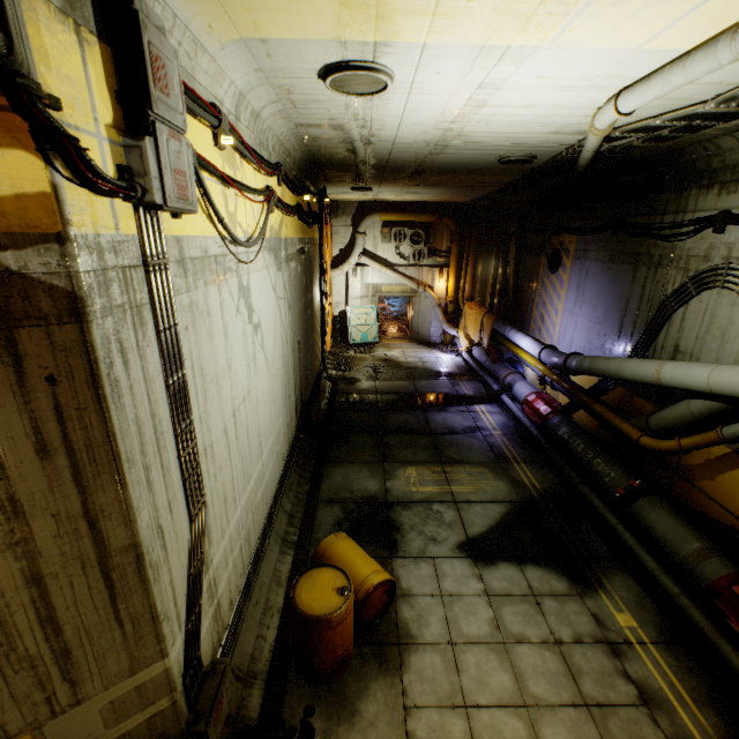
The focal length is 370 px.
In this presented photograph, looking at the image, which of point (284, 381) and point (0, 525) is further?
point (284, 381)

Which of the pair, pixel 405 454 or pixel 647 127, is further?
pixel 405 454

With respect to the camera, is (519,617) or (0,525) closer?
(0,525)

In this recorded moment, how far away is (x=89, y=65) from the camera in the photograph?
6.98 ft

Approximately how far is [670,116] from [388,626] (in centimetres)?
829

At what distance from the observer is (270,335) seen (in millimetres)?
6402

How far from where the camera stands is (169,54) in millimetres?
2621

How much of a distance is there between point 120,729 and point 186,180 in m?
4.46

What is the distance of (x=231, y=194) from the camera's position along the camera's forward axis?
4.43 metres

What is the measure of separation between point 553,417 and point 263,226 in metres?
9.09

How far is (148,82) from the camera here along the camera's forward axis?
2377 mm

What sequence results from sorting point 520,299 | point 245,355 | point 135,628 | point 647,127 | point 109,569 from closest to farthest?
point 109,569 < point 135,628 < point 245,355 < point 647,127 < point 520,299

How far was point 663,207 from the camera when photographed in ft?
26.6

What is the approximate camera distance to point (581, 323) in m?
11.1

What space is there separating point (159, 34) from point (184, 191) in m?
0.96

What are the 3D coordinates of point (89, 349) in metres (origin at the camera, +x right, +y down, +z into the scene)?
(-1.66, -0.12, 2.19)

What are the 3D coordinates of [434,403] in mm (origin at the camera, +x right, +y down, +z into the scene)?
(2279, 1190, 12906)

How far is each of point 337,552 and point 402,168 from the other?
9186 millimetres

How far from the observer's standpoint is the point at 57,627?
2512 mm

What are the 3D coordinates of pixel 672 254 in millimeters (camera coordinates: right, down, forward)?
(6434, -2439, 7844)

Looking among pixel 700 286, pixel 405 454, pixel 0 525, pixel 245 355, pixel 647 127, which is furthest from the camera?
pixel 405 454

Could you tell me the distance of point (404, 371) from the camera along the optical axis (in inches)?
631

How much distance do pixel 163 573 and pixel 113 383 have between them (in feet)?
5.50
